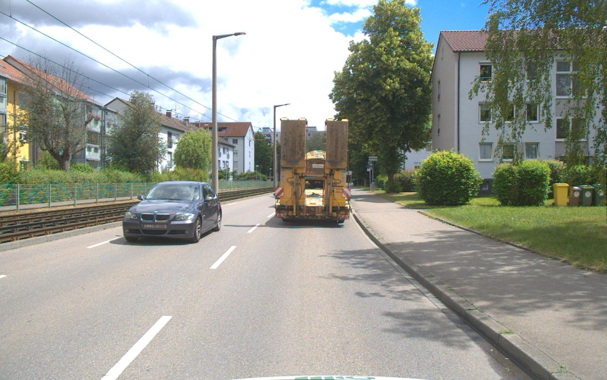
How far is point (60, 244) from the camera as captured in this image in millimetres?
11071

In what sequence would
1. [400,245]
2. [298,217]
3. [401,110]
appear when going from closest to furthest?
[400,245]
[298,217]
[401,110]

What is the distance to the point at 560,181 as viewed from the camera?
976 inches

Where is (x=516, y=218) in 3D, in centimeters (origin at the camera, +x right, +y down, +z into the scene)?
(627, 89, 1539)

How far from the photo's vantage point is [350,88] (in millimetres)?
43242

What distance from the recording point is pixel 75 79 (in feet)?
109

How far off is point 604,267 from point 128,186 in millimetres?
31623

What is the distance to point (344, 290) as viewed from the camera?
7191mm

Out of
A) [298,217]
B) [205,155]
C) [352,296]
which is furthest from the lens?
[205,155]

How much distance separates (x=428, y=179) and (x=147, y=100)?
2694 cm

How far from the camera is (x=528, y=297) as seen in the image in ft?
20.7

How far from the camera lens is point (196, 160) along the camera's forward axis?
6899cm

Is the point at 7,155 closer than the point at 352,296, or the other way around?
the point at 352,296

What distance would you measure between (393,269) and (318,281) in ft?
6.32

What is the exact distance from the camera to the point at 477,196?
102 feet

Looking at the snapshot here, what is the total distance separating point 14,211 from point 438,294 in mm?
21165

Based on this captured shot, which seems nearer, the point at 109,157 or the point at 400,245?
the point at 400,245

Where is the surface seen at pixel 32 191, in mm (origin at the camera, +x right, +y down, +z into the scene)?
(-14975, 223, 27665)

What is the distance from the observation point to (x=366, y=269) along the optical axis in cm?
898

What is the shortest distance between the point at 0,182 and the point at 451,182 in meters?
22.0

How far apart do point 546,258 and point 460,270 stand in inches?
81.6

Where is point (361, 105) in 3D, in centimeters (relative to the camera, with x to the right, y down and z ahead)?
(450, -656, 4339)

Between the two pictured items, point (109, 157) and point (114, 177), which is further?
point (109, 157)
